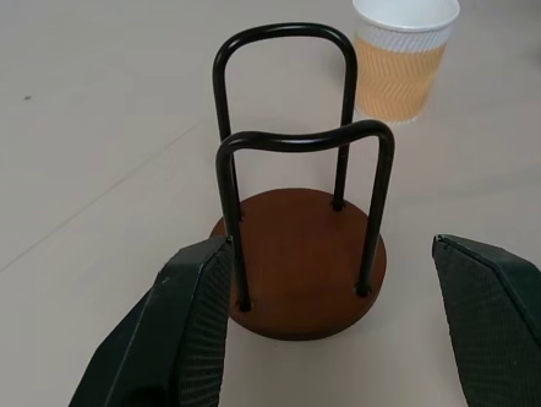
pixel <102, 205> distance from lens - 13.1 inches
pixel <311, 144> distance to camera - 6.3 inches
relative depth pixel <132, 148> wrt pixel <448, 281> - 10.8 inches
pixel <311, 144> / pixel <373, 237> distance - 3.1 inches
est. distance pixel <448, 281> to pixel <132, 148> - 12.3 inches
pixel <126, 184>/pixel <299, 335> closer to camera - pixel <299, 335>
